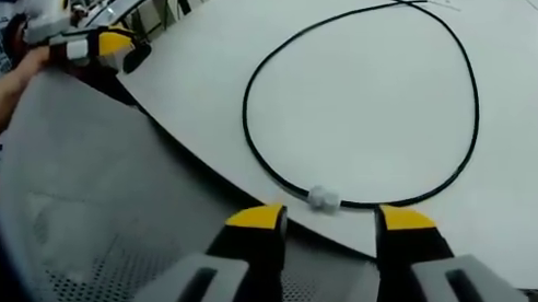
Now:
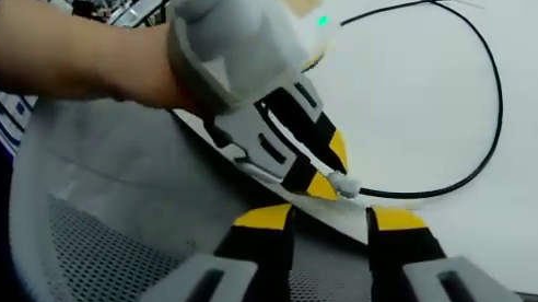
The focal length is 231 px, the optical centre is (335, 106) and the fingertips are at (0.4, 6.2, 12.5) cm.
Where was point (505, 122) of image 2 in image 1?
[482, 122]
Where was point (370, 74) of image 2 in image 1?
[345, 76]
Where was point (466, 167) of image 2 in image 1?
[445, 169]
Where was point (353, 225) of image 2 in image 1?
[336, 229]
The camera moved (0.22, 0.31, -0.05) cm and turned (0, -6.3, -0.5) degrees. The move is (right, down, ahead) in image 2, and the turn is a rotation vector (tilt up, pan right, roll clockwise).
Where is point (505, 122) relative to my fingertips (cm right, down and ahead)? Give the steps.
Match in image 1: (482, 122)
Lens distortion: too large to triangulate
Estimated depth: about 24.7 cm
Right of the camera: about 22.8 cm
Down from the camera: about 2.0 cm
Offset = (right, down, depth) - fingertips = (22.8, 2.0, 24.7) - (0.4, 6.2, 12.5) = (22.4, -4.2, 12.2) cm
Is that point where the fingertips would close? no
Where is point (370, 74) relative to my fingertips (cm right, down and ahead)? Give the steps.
Match in image 1: (345, 76)
Lens distortion: small
With the camera's turn undone = (345, 76) rotated by (0, 6.3, 0.5) degrees = (371, 76)
Parallax in y = 76 - 74 = 2 px, too small to triangulate
Estimated depth: about 33.4 cm
Right of the camera = (x - centre x) * depth / focal length = (370 - 335) * 33.4 / 231 = 5.1 cm
Down from the camera = (y - centre y) * depth / focal length = (74 - 106) * 33.4 / 231 = -4.6 cm
Offset = (right, down, depth) - fingertips = (5.1, -4.6, 33.4) - (0.4, 6.2, 12.5) = (4.7, -10.8, 20.9) cm
Is that point where the fingertips would close? no
